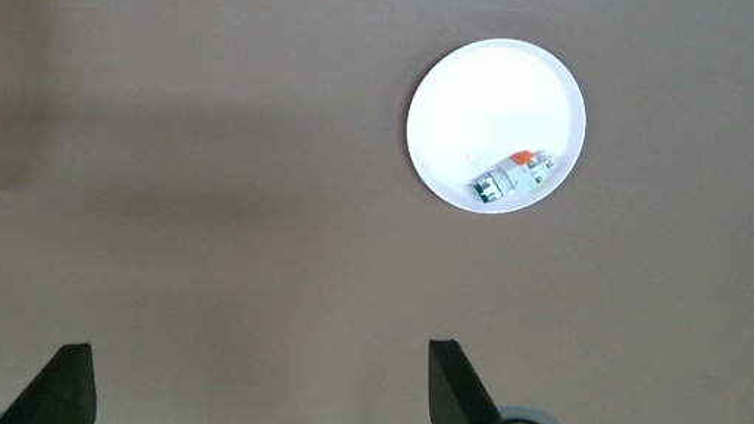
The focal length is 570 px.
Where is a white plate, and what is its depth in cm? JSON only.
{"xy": [498, 97], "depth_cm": 60.1}
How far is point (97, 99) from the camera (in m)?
0.63
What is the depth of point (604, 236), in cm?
62.9
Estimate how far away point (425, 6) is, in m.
0.59
